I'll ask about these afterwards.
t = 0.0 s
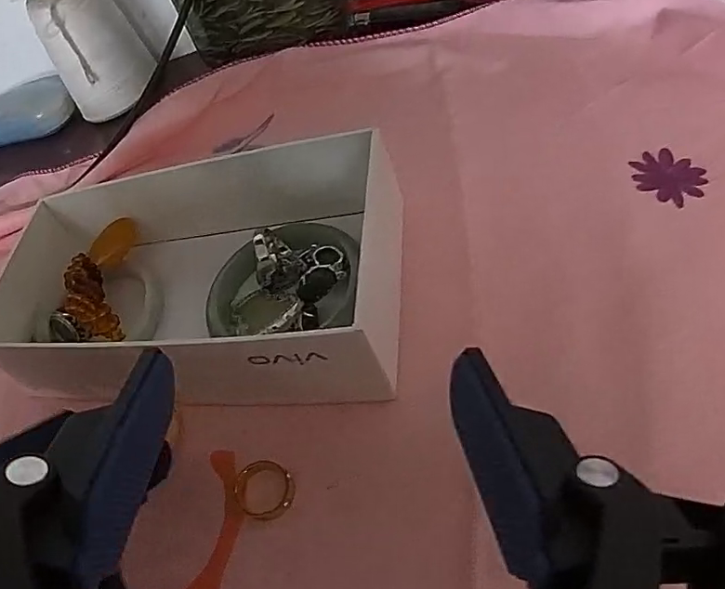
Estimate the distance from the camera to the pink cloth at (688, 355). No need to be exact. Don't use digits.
one hundred seventy-two millimetres
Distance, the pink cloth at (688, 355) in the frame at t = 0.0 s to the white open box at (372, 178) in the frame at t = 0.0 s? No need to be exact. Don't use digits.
one hundred twenty-nine millimetres
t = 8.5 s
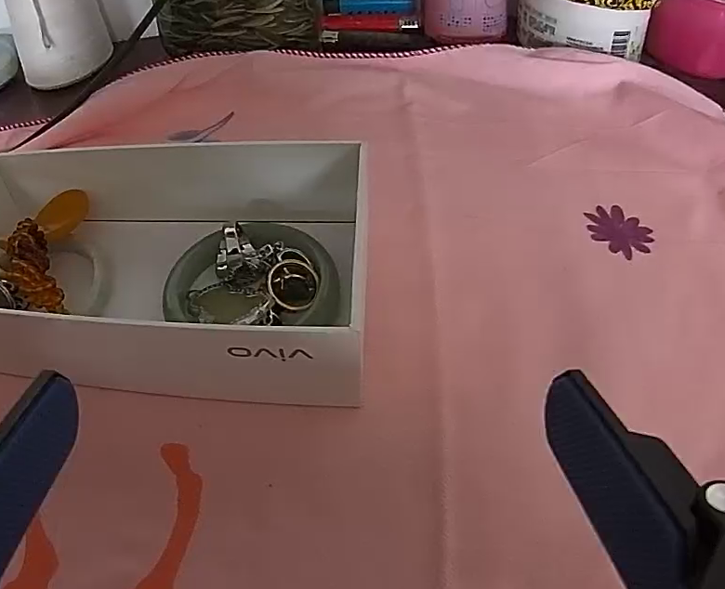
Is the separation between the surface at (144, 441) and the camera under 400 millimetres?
yes
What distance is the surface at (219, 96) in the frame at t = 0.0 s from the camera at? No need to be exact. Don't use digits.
three hundred twenty-three millimetres
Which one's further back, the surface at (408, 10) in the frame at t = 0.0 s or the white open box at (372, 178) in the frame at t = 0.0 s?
the surface at (408, 10) in the frame at t = 0.0 s
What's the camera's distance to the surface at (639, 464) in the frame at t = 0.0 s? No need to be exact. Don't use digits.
one hundred fifty-nine millimetres
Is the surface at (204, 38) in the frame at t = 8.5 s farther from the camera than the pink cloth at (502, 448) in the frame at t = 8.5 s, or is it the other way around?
the surface at (204, 38) in the frame at t = 8.5 s
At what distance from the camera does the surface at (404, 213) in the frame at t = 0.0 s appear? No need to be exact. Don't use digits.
two hundred forty-eight millimetres
